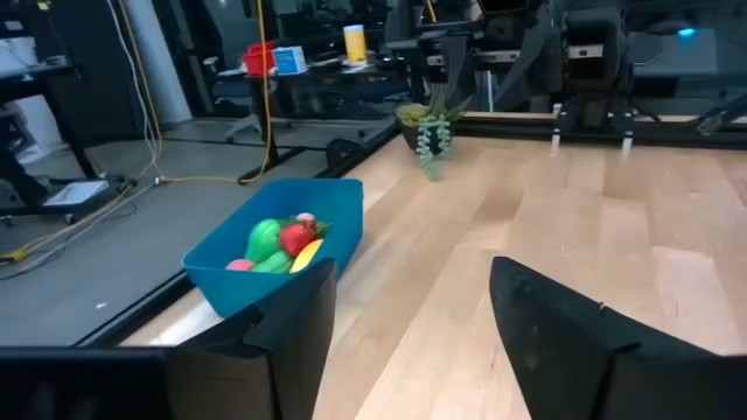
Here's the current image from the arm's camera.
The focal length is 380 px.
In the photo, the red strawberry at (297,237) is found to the left of the gripper.
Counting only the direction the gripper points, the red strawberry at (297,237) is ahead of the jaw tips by 26 centimetres.
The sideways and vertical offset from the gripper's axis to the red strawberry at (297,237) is 9 centimetres to the left and 10 centimetres down.
